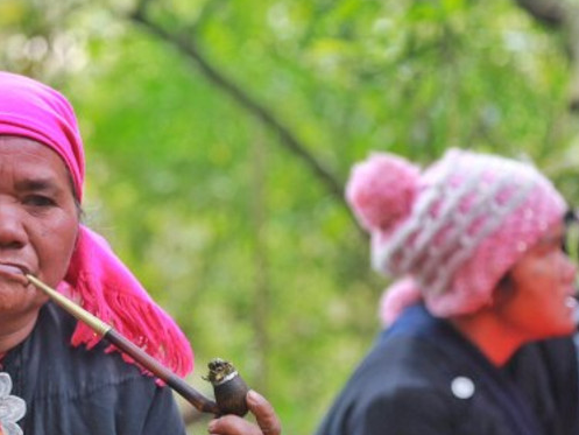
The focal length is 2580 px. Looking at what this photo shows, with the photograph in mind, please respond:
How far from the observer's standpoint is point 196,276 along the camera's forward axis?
1472 centimetres

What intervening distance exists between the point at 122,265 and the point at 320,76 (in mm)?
9208

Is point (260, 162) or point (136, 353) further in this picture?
point (260, 162)

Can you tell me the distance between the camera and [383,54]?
10.3m

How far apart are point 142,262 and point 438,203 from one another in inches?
301

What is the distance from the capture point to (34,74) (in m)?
8.77

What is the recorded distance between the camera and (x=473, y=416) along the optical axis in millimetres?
6187

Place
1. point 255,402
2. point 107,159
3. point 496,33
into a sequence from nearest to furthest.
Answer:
point 255,402
point 496,33
point 107,159

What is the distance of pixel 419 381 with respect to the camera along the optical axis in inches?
239

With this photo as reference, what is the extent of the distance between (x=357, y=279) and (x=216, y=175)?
95cm

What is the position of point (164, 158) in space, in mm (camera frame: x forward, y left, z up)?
(13630, 659, 314)

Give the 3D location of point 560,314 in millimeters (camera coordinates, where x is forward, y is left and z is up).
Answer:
(6374, -669, -238)

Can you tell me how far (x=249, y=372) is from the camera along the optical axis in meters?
13.4

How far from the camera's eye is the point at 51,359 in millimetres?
3359

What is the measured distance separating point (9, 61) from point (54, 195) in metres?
5.68

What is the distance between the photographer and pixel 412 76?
1046cm

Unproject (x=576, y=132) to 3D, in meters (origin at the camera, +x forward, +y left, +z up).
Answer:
(10.19, -1.13, 0.34)

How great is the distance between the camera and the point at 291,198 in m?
13.8

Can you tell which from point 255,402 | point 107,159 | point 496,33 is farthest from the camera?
point 107,159

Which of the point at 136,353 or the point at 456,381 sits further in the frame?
the point at 456,381

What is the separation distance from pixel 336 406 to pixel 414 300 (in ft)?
1.82

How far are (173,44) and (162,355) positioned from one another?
8134 mm

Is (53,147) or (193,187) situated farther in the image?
(193,187)
